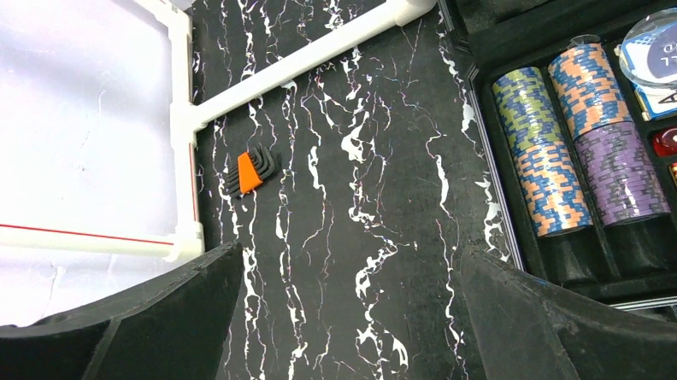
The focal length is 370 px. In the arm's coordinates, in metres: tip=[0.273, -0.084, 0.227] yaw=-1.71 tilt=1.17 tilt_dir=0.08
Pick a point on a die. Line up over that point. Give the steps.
Die: pixel (673, 141)
Spot straight below the gripper: (458, 277)
Error right in the image ≈ 0.162 m
Error up in the image ≈ 0.090 m
Image right, in the arm's axes = (cos(yaw), sin(yaw)) = (cos(-1.71), sin(-1.71)) = (-0.139, -0.990)
Image up, in the arm's axes = (-sin(yaw), cos(yaw)) = (0.990, -0.139)
Move = error right · image right + error up · image up = 0.162 · (-0.139, -0.990) + 0.090 · (0.990, -0.139) = (0.067, -0.173) m
Goal = tip + move = (0.273, -0.084) + (0.067, -0.173) = (0.340, -0.257) m
Length of the move = √(0.067² + (-0.173)²) = 0.186 m
Lined up to begin with (within 0.02 m)? 0.186 ≥ 0.02, so no
